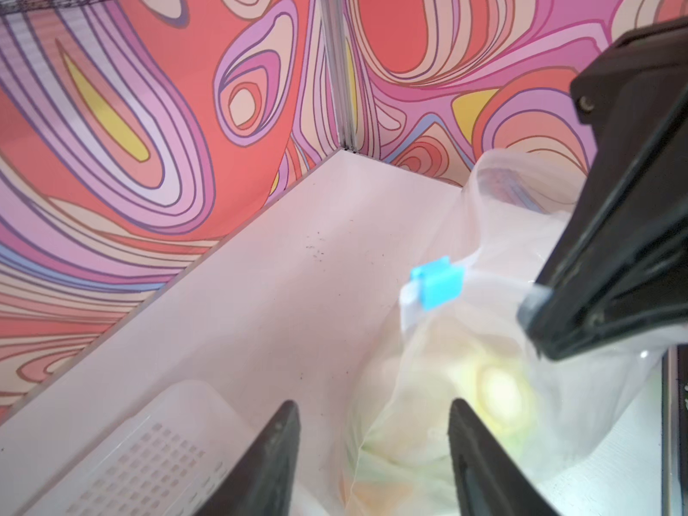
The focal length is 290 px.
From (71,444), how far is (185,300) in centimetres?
20.8

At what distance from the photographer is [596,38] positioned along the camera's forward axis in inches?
14.97

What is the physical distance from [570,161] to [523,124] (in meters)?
0.110

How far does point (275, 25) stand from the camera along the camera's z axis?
56.3 centimetres

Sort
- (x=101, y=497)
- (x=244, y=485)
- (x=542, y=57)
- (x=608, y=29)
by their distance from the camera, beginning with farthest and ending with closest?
(x=542, y=57), (x=608, y=29), (x=101, y=497), (x=244, y=485)

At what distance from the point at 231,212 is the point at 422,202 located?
0.406 m

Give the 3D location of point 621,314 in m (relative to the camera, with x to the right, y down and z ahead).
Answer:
(0.084, 0.016, 0.079)

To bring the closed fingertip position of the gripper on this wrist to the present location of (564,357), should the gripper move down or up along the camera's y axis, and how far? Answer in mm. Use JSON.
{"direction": "up", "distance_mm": 20}

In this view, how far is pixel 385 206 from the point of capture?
60.9 cm

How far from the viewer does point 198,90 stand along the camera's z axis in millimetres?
509

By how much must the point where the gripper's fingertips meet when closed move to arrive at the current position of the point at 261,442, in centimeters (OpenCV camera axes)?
(-3.0, -0.5, -1.7)

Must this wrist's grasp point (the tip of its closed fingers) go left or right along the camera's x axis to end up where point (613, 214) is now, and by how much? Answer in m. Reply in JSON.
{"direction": "right", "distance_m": 0.065}

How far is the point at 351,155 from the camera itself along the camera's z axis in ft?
2.472

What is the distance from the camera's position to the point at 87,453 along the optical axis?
1.294 ft

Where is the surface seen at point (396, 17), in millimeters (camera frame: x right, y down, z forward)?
(105, -442, 550)

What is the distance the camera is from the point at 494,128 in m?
0.552

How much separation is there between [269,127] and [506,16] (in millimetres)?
477

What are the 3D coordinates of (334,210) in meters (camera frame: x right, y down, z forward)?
(-0.016, -0.097, 0.626)

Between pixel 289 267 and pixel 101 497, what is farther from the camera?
pixel 289 267

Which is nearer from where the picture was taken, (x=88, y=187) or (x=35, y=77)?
(x=35, y=77)

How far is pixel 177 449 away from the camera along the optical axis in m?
0.335

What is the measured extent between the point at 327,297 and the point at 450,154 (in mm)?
435

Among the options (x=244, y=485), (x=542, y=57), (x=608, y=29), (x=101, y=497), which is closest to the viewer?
(x=244, y=485)

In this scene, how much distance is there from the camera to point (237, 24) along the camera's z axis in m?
0.514

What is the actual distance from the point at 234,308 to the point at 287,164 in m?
0.355

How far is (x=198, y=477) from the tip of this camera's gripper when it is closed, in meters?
0.360
